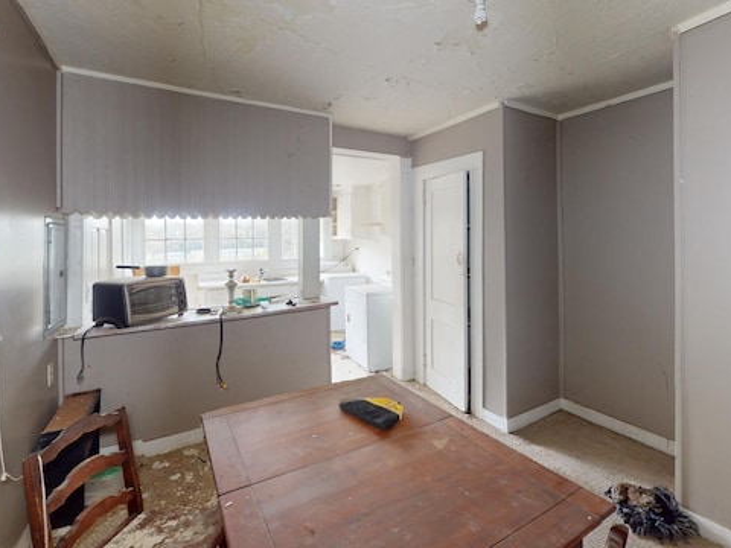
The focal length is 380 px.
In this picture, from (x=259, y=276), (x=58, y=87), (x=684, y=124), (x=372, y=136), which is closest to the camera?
(x=684, y=124)

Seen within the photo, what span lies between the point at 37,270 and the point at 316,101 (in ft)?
6.22

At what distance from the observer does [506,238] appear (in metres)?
2.65

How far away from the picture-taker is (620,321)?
8.53 feet

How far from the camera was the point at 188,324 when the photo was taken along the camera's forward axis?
249cm

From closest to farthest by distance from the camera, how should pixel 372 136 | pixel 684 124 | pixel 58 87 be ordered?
pixel 684 124
pixel 58 87
pixel 372 136

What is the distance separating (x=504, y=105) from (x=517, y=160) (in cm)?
39

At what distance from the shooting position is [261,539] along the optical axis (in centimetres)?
83

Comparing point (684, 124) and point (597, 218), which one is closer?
point (684, 124)

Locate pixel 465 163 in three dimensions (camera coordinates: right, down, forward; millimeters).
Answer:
(786, -866, 2938)

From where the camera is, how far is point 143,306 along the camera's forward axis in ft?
7.84

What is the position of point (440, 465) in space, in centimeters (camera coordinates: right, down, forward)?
(23, 57, 111)

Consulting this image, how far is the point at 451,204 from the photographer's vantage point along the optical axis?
3.06 metres

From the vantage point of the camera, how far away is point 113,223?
11.4ft

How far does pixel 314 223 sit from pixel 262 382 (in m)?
1.28

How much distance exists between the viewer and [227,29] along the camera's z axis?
1772 mm

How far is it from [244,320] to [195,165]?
1.09 metres

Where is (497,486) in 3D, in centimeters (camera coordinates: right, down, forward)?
(36, 58, 101)

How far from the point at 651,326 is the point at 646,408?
550mm

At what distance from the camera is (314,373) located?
2.94 m

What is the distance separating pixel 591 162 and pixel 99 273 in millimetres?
3678

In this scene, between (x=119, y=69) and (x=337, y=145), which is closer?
(x=119, y=69)

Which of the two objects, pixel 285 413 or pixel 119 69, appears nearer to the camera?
pixel 285 413
